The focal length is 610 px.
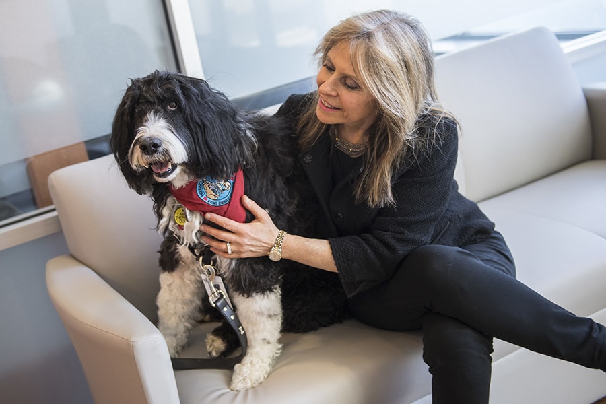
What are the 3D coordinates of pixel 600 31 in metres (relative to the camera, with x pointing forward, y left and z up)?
(3.50, -1.71, 0.98)

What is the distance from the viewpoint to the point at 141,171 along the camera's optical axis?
1422mm

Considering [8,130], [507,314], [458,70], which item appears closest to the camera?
[507,314]

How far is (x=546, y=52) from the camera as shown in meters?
2.63

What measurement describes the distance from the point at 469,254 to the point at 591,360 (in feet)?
1.29

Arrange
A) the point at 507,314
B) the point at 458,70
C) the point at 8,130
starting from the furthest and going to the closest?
the point at 458,70
the point at 8,130
the point at 507,314

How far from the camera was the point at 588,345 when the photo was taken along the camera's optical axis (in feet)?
4.97

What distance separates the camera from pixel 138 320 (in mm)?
1457

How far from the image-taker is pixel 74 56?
2045 millimetres

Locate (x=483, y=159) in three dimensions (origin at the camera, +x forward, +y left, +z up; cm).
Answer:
(243, -72, 17)

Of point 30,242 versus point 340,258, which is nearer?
point 340,258

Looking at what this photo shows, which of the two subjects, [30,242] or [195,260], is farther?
[30,242]

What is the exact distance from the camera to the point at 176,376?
1680 millimetres

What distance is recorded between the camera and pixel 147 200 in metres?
1.93

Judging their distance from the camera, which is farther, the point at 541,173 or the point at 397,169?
the point at 541,173

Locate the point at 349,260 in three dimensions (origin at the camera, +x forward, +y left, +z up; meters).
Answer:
(1.67, -0.13, -0.16)

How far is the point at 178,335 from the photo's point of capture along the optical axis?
1.78 meters

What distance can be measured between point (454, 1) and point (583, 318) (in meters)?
1.97

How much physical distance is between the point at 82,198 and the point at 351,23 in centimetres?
95

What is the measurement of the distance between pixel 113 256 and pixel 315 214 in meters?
0.64

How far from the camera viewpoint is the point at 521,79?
2.54m

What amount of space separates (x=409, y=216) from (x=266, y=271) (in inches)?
16.5

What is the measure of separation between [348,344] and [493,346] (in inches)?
16.8
